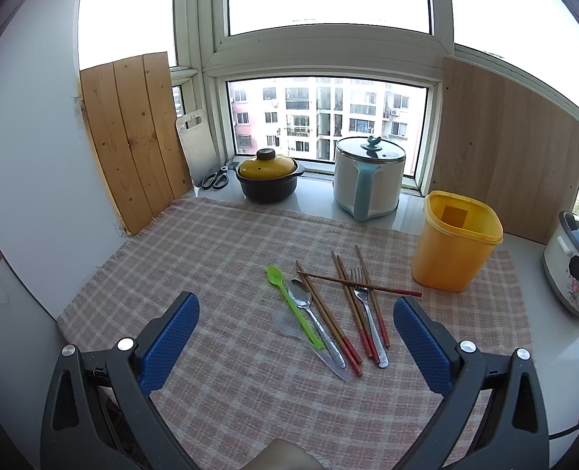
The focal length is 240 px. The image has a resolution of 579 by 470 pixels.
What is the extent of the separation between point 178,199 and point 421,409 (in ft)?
2.421

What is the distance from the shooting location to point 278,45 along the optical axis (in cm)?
48.2

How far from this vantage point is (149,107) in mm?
460

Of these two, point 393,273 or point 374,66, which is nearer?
point 393,273

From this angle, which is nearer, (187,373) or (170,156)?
(187,373)

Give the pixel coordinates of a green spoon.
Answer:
[289, 304]

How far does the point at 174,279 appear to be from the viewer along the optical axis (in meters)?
0.411

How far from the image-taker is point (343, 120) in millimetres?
626

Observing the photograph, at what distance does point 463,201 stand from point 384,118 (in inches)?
14.45

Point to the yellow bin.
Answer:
[455, 247]

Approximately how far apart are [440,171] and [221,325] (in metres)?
0.582

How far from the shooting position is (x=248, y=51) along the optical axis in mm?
514

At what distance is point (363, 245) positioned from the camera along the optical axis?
0.461 metres

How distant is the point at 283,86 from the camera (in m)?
0.618

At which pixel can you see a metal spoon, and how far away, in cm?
(311,315), 34.3 cm

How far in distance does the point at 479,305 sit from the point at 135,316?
24.64 inches

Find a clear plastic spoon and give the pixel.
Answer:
(293, 325)

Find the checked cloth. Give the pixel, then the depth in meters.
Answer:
(202, 254), 0.462 meters

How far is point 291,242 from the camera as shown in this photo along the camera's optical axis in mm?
479

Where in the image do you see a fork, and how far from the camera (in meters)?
[372, 323], 0.321 meters

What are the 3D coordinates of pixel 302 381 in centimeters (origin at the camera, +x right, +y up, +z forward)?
(1.7, -19.4, 26.6)

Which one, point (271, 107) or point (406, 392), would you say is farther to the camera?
point (271, 107)

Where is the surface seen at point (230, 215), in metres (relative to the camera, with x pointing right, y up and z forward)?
(-0.147, 0.049, 0.567)
